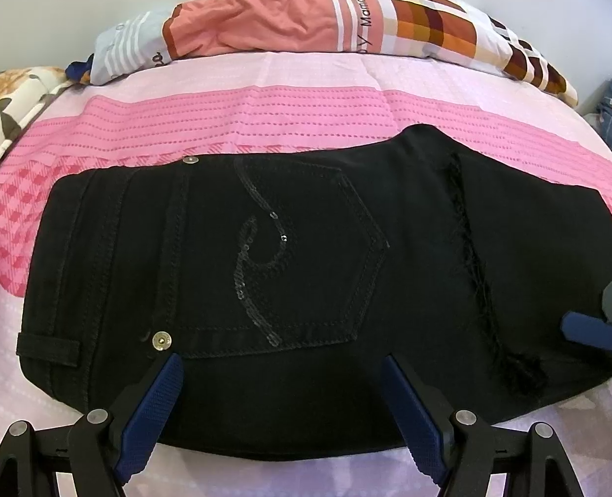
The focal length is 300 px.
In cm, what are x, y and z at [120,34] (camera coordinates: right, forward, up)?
(-30.5, 35.4, 38.3)

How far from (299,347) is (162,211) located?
104mm

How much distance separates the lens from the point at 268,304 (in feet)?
0.483

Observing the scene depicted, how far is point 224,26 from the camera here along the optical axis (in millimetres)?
381

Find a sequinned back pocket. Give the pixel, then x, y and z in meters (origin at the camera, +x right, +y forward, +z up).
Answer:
[288,255], at (-0.009, 0.160, -0.004)

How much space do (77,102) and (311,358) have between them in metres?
0.514

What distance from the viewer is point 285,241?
0.536ft

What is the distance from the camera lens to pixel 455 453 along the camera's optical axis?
5.9 centimetres

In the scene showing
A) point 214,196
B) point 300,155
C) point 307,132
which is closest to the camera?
point 214,196

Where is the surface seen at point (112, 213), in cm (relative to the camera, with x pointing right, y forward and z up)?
(-10.9, 14.6, 2.2)

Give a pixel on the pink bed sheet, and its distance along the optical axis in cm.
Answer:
(179,122), 28.4 cm

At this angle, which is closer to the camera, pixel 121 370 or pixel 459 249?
pixel 121 370

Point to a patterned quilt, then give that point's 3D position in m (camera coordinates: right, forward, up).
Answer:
(328,22), at (0.043, 0.375, 0.350)

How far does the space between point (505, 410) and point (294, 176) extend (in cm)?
19.1

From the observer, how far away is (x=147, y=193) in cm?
15.7

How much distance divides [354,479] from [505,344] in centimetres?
11.7

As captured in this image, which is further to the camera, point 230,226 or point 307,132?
point 307,132

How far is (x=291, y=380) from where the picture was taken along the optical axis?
0.131m

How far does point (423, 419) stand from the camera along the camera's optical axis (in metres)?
0.073

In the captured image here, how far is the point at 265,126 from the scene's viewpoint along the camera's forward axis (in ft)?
0.896
